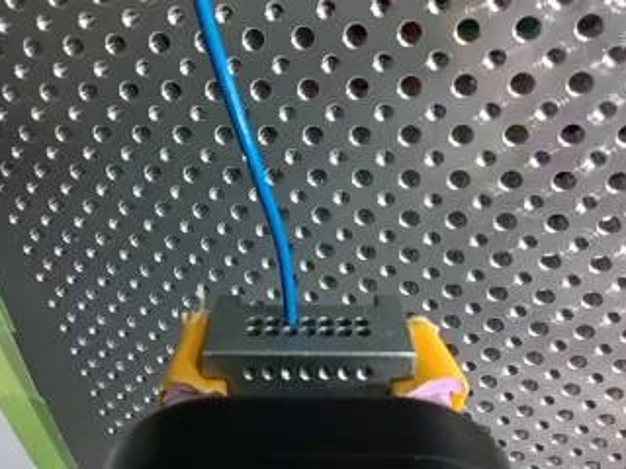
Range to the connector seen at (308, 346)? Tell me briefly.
Depth: 11.2 centimeters.
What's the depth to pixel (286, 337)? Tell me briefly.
Maybe 11.5 centimeters.
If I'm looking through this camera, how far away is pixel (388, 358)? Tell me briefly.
That's 11.0 centimeters.
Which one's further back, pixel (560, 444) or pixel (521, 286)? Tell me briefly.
Pixel (560, 444), it's more distant.
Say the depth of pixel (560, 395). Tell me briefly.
It's 30.7 centimeters away.
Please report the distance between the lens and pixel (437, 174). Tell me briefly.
Looks like 24.9 centimeters.
